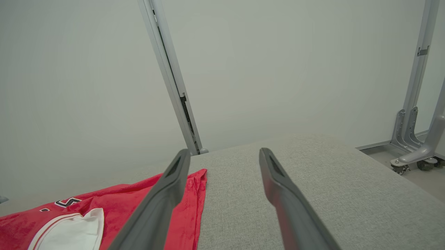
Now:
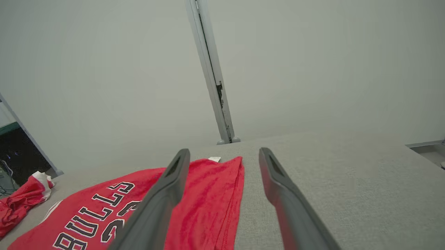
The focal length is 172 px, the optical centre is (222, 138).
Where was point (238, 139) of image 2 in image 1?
[206, 150]
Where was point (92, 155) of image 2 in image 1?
[41, 177]
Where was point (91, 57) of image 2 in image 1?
[38, 69]
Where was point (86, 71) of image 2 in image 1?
[32, 83]
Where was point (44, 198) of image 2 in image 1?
out of view
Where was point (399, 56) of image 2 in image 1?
[345, 68]
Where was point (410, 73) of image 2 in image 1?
[355, 83]
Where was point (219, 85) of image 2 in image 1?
[183, 97]
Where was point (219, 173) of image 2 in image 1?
hidden
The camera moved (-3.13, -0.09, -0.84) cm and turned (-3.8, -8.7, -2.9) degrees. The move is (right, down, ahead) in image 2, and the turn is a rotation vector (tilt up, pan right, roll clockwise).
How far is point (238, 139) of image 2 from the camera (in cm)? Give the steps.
Same point in image 1: (206, 150)
Lens distortion: small
Corrected for the turn = (206, 150) rotated by (3.8, 8.7, 2.9) degrees = (232, 138)
Disparity in x = 232 - 238 = -6 px, too small to triangulate
Depth by eye ≈ 79.5 cm
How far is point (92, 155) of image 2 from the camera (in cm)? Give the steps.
Same point in image 1: (41, 177)
Lens distortion: too large to triangulate
Depth by eye ≈ 88.2 cm
